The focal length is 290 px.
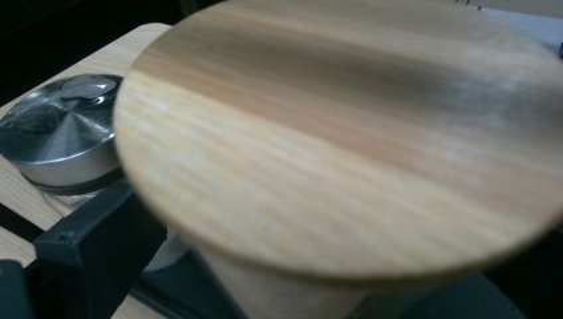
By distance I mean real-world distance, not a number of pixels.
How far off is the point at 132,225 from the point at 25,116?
8.3cm

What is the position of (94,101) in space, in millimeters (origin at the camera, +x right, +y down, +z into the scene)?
(-79, -24, 122)

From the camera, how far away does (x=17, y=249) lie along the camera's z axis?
206 mm

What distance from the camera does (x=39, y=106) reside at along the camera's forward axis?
12.0 centimetres

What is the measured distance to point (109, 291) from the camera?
0.07 metres

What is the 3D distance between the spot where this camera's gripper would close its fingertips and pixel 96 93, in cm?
9.7

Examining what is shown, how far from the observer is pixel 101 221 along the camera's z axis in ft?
0.21

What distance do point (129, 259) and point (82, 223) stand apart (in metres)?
0.02

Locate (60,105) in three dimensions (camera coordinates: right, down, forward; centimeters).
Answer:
(-9.2, -2.2, 12.0)

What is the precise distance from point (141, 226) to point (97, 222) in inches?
0.64

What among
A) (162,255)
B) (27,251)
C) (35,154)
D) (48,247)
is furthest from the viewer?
(27,251)

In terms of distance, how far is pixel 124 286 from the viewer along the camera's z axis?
73 mm

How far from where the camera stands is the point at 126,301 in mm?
180

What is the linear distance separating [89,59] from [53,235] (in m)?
0.40

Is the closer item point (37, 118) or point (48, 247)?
point (48, 247)

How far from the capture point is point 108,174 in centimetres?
11.5

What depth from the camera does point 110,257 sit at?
0.07m

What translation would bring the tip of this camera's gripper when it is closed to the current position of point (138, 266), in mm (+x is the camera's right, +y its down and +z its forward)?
(-48, 23, -33)

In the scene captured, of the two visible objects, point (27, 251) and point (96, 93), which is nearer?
point (96, 93)

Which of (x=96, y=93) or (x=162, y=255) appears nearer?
(x=96, y=93)

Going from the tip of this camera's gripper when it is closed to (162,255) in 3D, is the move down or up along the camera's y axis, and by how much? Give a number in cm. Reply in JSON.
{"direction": "down", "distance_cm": 5.2}

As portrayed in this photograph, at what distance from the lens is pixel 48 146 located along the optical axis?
0.349ft

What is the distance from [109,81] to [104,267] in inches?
3.78

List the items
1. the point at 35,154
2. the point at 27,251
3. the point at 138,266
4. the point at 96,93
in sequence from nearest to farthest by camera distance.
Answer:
the point at 138,266 < the point at 35,154 < the point at 96,93 < the point at 27,251

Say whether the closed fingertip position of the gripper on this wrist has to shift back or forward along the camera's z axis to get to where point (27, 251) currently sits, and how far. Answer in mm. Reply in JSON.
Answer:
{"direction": "forward", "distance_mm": 92}

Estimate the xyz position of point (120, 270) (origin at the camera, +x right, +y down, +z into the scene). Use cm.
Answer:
(-4.0, 2.8, 7.2)

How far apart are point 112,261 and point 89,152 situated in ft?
0.18
